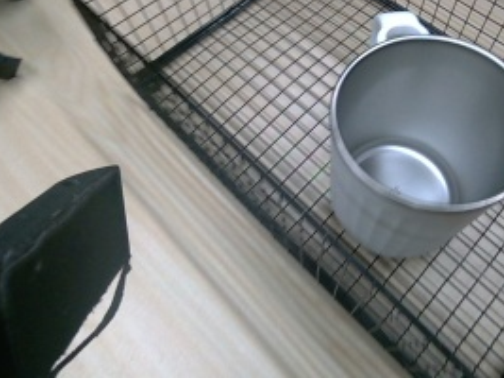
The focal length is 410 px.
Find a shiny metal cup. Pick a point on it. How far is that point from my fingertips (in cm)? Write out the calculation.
Where the fingertips would meet: at (320, 174), depth ≈ 11.2 cm
Shiny metal cup: at (436, 127), depth ≈ 24.7 cm
Forward = object depth - fingertip depth = 24.7 - 11.2 = 13.5 cm
Right of the fingertips ≈ 8.1 cm
Down from the fingertips ≈ -2.1 cm
Distance = sqrt(forward^2 + right^2 + down^2) = sqrt(13.5^2 + 8.1^2 + (-2.1)^2) = 15.9 cm
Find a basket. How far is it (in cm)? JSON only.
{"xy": [229, 14], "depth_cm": 35.7}
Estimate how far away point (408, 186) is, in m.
0.26
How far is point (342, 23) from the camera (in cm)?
34.6
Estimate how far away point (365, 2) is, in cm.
35.6
